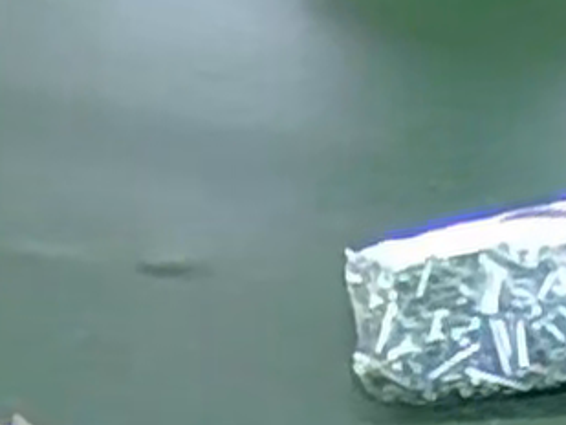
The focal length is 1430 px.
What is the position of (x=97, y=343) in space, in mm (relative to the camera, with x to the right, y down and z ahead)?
(-139, 99, 1099)

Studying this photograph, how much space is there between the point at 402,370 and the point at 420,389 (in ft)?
0.057

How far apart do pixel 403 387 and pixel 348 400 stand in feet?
0.125

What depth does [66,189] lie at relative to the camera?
1379 mm

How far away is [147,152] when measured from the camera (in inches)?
54.20

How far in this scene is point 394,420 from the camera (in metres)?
0.941

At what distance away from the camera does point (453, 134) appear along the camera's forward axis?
1393 millimetres

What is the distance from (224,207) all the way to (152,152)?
0.092 metres

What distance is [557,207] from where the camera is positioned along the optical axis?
1038mm

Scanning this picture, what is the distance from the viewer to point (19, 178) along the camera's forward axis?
1369 mm

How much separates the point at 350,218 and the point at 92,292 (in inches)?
10.62

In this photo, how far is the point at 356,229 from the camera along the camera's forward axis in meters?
1.273

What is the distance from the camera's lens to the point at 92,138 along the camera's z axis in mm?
1378

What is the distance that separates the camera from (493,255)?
100.0 centimetres

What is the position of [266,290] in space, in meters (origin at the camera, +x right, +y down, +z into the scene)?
(-0.013, 0.061, 1.124)

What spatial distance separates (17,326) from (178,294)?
12.4 centimetres

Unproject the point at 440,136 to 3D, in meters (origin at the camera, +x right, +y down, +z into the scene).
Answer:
(0.152, -0.074, 1.382)
